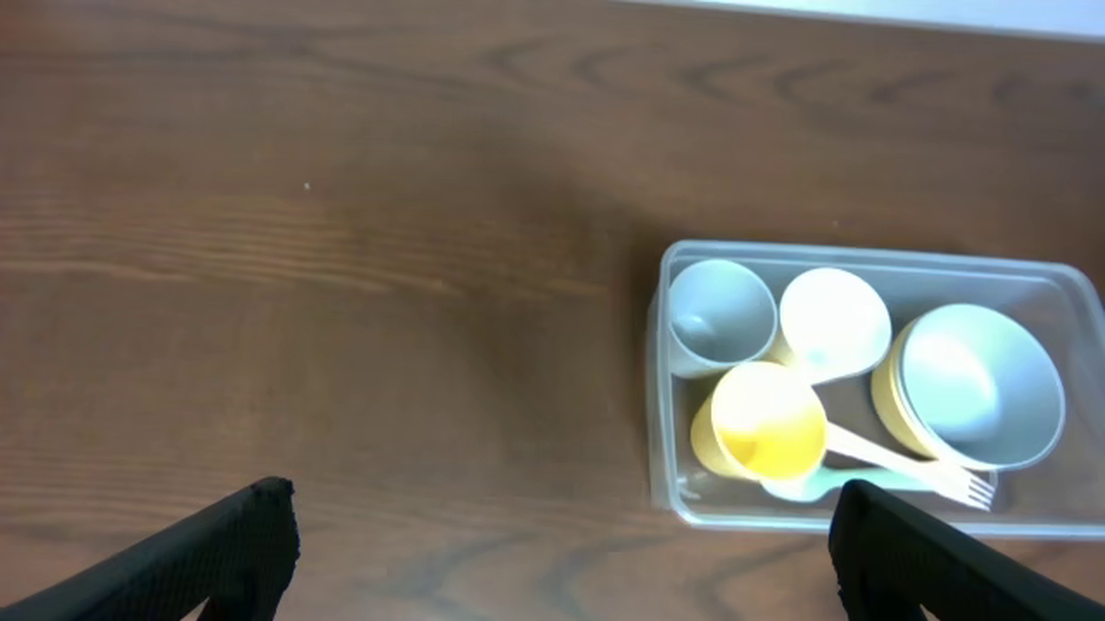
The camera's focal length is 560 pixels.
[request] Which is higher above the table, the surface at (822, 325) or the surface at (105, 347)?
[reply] surface at (822, 325)
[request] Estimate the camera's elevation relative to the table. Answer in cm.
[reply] 43.5
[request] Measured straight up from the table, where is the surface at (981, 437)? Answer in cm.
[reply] 2.8
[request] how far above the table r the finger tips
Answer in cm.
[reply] 33.4
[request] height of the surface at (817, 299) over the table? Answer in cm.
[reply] 8.7
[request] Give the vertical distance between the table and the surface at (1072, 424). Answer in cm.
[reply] 6.1
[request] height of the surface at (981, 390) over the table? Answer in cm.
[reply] 2.5
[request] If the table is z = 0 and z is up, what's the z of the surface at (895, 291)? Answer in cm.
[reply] 6.0
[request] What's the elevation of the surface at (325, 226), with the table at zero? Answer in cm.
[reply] 0.0
